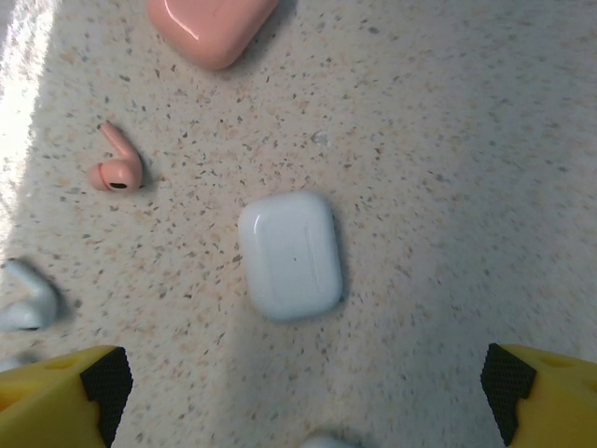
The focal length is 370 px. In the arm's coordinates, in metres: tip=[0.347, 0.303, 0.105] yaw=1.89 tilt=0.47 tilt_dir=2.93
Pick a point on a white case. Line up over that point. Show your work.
White case: pixel (289, 254)
Spot straight below the gripper: (263, 295)
Error right in the image ~ 0.011 m
Error up in the image ~ 0.018 m
Image right, in the arm's axes = (cos(yaw), sin(yaw)) = (cos(1.89), sin(1.89)) = (-0.314, 0.949)
Image up, in the arm's axes = (-sin(yaw), cos(yaw)) = (-0.949, -0.314)
Move = error right * image right + error up * image up = 0.011 * (-0.314, 0.949) + 0.018 * (-0.949, -0.314) = (-0.021, 0.005) m
Goal = tip + move = (0.347, 0.303) + (-0.021, 0.005) = (0.326, 0.308) m
Distance to move = sqrt((-0.021)**2 + 0.005**2) = 0.022 m
Lined up already (within 0.02 m)? 0.022 >= 0.02, so no
